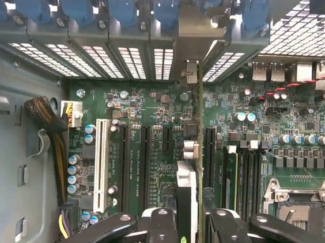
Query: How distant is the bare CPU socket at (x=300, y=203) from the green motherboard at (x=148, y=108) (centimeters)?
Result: Roughly 18.0 centimeters.
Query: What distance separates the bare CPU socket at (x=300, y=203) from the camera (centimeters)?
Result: Roughly 21.9 centimeters from the viewpoint.
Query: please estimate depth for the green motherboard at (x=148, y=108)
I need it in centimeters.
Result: Depth: 22.3 centimeters.
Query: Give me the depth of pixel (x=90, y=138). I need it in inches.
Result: The camera is 8.4 inches from pixel (x=90, y=138).
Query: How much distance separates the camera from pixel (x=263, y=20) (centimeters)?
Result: Approximately 10.5 centimeters.
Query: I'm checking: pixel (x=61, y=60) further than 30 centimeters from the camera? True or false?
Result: False.
